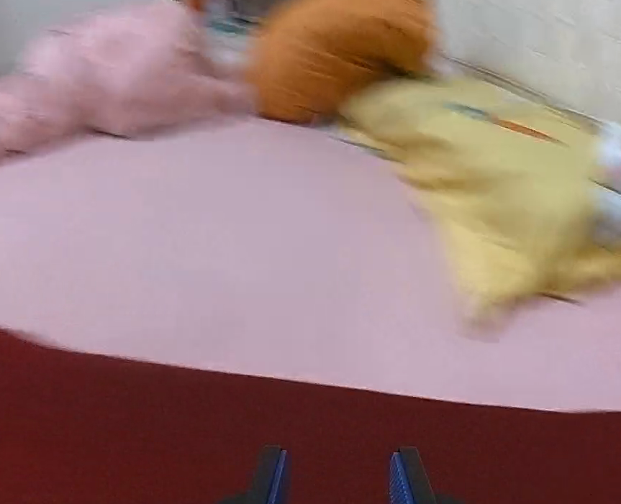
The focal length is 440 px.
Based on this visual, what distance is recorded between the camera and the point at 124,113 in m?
0.702

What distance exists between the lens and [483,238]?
43.1cm

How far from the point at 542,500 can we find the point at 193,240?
14.79 inches

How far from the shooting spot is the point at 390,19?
0.651 meters

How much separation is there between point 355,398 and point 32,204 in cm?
49.3

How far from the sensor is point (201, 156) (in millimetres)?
618

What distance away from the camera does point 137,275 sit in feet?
1.249

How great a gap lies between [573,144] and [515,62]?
0.404m

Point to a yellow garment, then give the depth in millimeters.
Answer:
[511, 184], 434 millimeters

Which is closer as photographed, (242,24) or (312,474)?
(312,474)

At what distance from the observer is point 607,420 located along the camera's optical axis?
0.268m

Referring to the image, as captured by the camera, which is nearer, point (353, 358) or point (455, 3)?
point (353, 358)

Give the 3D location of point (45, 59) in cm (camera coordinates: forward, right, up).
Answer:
(68.4, -50.0, 40.0)

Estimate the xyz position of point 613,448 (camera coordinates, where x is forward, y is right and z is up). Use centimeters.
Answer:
(24.5, 22.4, -13.2)

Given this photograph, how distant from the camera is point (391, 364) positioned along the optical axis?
30.9cm

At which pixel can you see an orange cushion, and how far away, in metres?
[346,55], 0.687 metres

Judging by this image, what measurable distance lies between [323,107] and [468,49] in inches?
17.54

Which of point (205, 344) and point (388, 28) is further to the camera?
point (388, 28)

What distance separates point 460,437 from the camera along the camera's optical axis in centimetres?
25.6
